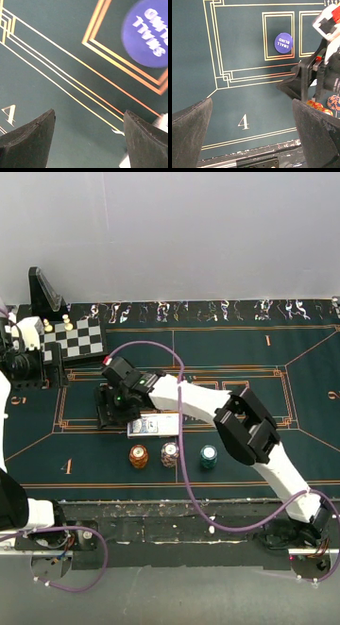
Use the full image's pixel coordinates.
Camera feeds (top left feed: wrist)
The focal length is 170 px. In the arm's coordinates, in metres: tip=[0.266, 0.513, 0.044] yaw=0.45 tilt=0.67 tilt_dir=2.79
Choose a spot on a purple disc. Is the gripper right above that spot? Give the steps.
Purple disc: at (160, 29)
Where the gripper would land: (97, 105)
Offset right in the picture ≈ 0.048 m
Offset up in the picture ≈ 0.074 m
Picture right, in the arm's axes = (cos(yaw), sin(yaw)) = (cos(0.45), sin(0.45)) = (0.900, 0.435)
Picture up, in the arm's axes = (-sin(yaw), cos(yaw)) = (-0.435, 0.900)
Move = offset right × picture right + offset up × picture up = 0.048 × (0.900, 0.435) + 0.074 × (-0.435, 0.900) = (0.011, 0.087) m
Goal = tip + move = (0.266, 0.513) + (0.011, 0.087) = (0.277, 0.600) m
Distance to move = √(0.011² + 0.087²) = 0.088 m
Lined up (within 0.02 m)? 0.088 ≥ 0.02, so no
